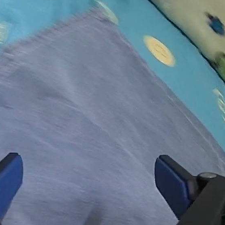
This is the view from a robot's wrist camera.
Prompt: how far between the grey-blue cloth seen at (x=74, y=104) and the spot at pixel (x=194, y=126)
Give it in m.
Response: 0.240 meters

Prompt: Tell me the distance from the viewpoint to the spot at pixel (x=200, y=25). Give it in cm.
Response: 65.6 centimeters or so.

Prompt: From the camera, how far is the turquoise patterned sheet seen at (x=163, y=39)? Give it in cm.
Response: 60.0 centimeters from the camera.

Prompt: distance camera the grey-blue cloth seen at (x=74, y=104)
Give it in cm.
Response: Roughly 32.2 centimeters from the viewpoint.

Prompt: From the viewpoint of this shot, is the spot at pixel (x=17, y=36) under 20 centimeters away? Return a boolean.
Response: False

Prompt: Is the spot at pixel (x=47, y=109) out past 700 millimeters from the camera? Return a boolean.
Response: False

